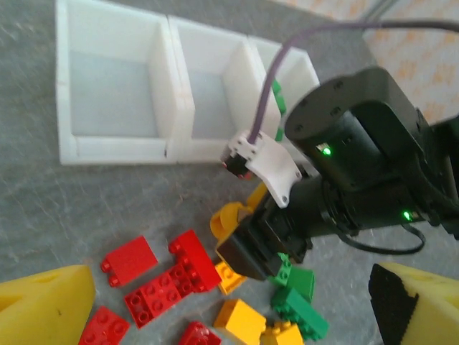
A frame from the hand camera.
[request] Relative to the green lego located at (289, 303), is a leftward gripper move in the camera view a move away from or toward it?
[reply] away from
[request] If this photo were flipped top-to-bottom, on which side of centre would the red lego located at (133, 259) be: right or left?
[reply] left
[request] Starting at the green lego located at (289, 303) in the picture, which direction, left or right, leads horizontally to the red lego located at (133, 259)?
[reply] left
